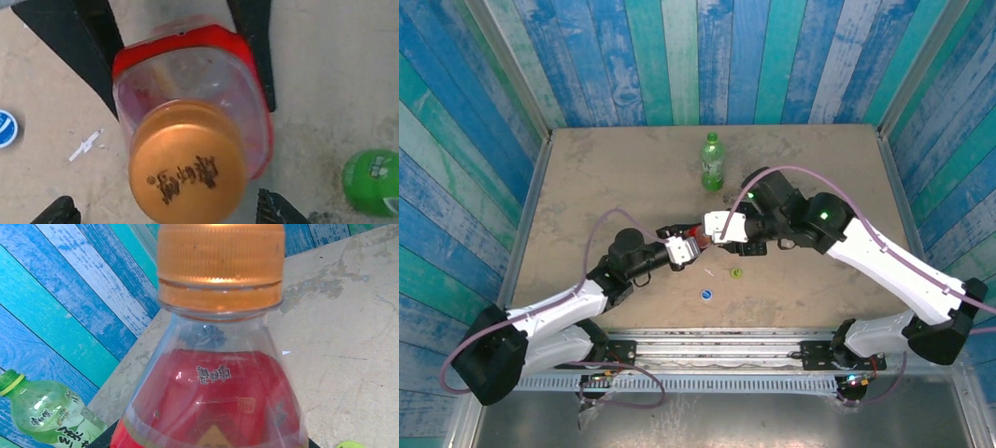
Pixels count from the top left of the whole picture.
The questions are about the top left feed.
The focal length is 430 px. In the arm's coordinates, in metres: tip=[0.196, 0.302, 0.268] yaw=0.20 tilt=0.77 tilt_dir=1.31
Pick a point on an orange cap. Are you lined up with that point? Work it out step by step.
Orange cap: pixel (186, 178)
Going straight down, the gripper lands at: (158, 213)
Offset right in the picture ≈ 0.005 m
Offset up in the picture ≈ 0.009 m
Picture right, in the arm's axes = (cos(yaw), sin(yaw)) = (cos(0.20), sin(0.20)) = (0.980, 0.199)
Picture up, in the arm's axes = (-sin(yaw), cos(yaw)) = (-0.199, 0.980)
Move = offset right × picture right + offset up × picture up = 0.005 × (0.980, 0.199) + 0.009 × (-0.199, 0.980) = (0.003, 0.010) m
Goal = tip + move = (0.196, 0.302) + (0.003, 0.010) = (0.199, 0.312) m
Distance to move = √(0.003² + 0.010²) = 0.010 m
Lined up (within 0.02 m)? 0.010 < 0.02, so yes
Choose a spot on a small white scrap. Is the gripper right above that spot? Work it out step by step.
Small white scrap: pixel (84, 145)
Going straight down, the gripper lands at: (158, 213)
Offset right in the picture ≈ 0.033 m (measured in the arm's xy plane; from this camera angle, the point appears left of the landing spot)
Offset up in the picture ≈ 0.022 m
Picture right, in the arm's axes = (cos(yaw), sin(yaw)) = (cos(0.20), sin(0.20)) = (0.980, 0.199)
Picture up, in the arm's axes = (-sin(yaw), cos(yaw)) = (-0.199, 0.980)
Move = offset right × picture right + offset up × picture up = 0.033 × (0.980, 0.199) + 0.022 × (-0.199, 0.980) = (0.028, 0.028) m
Goal = tip + move = (0.196, 0.302) + (0.028, 0.028) = (0.224, 0.330) m
Distance to move = √(0.028² + 0.028²) = 0.040 m
Lined up (within 0.02 m)? 0.040 ≥ 0.02, so no
